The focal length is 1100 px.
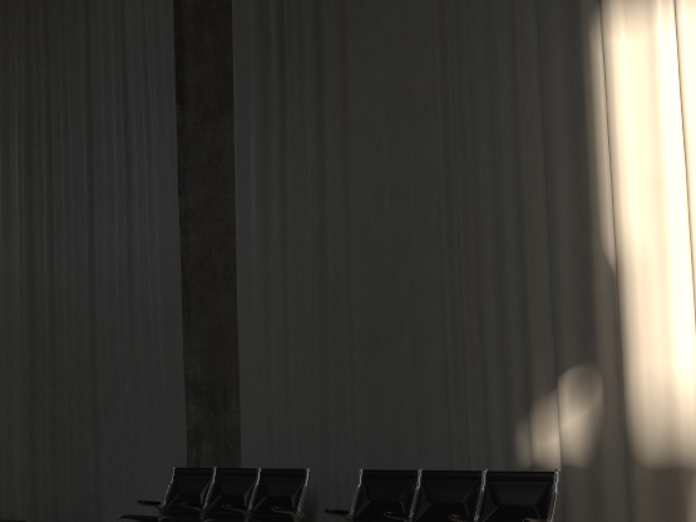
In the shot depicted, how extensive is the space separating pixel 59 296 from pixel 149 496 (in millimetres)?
2913

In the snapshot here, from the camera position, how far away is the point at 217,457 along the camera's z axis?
11399 millimetres

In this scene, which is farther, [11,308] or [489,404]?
[11,308]

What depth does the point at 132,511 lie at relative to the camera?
12017 millimetres

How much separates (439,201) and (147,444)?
4.60m

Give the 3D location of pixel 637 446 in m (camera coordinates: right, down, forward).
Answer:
(2.09, 1.35, 8.13)

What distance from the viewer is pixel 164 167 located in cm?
1213

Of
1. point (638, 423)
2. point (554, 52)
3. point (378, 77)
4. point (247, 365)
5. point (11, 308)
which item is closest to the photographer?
point (638, 423)

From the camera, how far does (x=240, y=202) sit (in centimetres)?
1121

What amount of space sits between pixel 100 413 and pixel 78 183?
281cm

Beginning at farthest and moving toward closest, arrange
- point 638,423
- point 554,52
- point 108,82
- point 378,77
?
point 108,82
point 378,77
point 554,52
point 638,423

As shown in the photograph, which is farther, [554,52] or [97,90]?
[97,90]

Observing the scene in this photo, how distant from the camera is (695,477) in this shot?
7909 mm

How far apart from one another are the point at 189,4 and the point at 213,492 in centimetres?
549

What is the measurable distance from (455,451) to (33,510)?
6.49 meters

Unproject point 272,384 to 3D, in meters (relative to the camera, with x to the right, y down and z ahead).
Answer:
(-0.74, 1.22, 10.78)

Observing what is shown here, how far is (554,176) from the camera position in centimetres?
880

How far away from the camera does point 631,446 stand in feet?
26.7

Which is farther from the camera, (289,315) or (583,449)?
(289,315)

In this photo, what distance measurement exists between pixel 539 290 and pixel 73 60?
719 centimetres

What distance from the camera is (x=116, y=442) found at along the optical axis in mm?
12301

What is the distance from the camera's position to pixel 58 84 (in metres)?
13.6

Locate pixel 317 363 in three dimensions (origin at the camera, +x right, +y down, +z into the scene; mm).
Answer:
(-284, 957, 10272)
